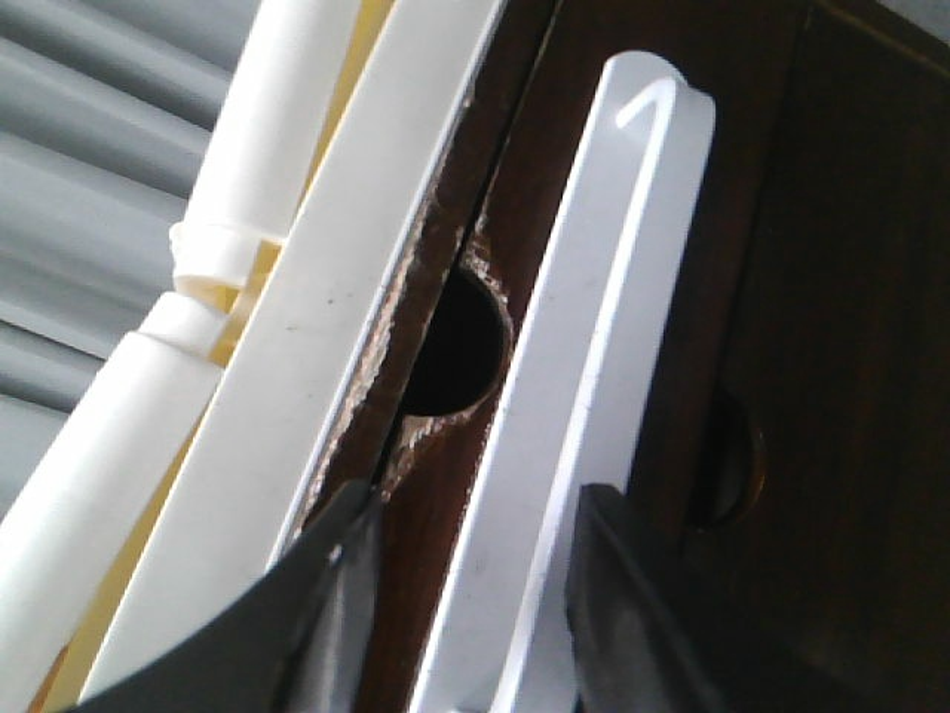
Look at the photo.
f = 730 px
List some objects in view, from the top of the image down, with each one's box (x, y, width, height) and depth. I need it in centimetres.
long white plastic bar: [83, 0, 422, 697]; 16.9 cm
white cylindrical tube: [172, 0, 189, 297]; 18.7 cm
long white plastic bar: [410, 52, 304, 661]; 17.3 cm
white cylindrical tube: [0, 293, 224, 420]; 16.1 cm

